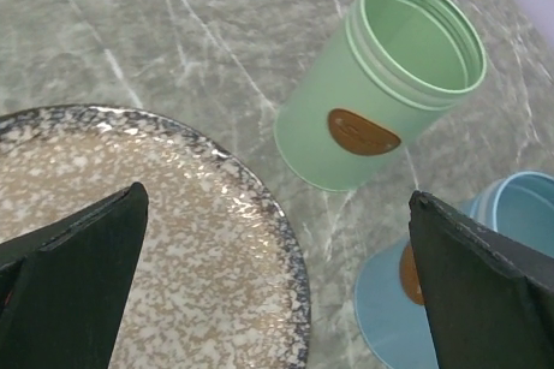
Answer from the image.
Moving forward 30 cm along where it's aimed, does the hand stay short of the green cup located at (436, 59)? Reply YES or NO. -> NO.
How far does the speckled plate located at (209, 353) sit to either side of the jaws? (in centimetres) Tell me briefly. -> Maybe 5.0 cm to the left.
Along the approach direction, how far is the speckled plate past the fingertips? (in centimetres) Tell me briefly. -> Close to 0.6 cm.
what's the side-to-side gap from the fingers to the green cup
(in centimetres) Answer in a sentence. -> It's 11.8 cm to the right.
